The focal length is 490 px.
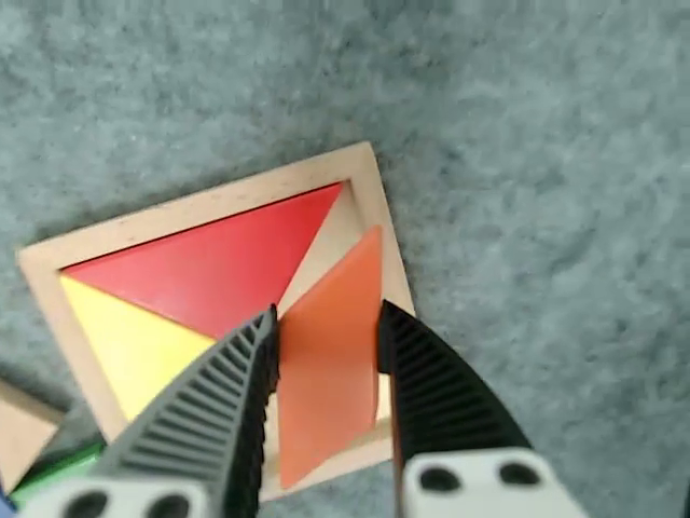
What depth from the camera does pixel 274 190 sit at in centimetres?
14.5

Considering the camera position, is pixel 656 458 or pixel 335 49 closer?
pixel 335 49

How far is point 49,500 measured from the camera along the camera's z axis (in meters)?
0.07

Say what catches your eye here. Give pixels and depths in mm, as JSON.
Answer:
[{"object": "square wooden tray", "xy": [217, 199], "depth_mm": 145}, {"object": "red triangle", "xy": [217, 271], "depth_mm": 153}, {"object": "yellow triangle", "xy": [141, 345], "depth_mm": 161}]

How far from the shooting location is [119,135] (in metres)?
0.14

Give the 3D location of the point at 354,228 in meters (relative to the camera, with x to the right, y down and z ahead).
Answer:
(0.006, -0.008, 0.151)

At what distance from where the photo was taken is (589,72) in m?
0.14

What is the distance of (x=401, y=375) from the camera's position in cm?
9.9

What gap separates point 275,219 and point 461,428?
0.09 meters

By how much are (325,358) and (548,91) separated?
3.87 inches

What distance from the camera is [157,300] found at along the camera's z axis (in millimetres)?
156

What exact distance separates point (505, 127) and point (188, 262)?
0.10 metres

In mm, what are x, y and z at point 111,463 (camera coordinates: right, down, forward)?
(-35, 34, 79)

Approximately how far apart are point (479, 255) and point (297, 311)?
7.0cm

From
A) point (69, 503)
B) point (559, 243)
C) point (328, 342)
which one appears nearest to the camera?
point (69, 503)

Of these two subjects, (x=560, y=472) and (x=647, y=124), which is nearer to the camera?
(x=647, y=124)

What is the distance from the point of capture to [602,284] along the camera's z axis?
6.45 inches

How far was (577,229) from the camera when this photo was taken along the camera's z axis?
6.17 inches
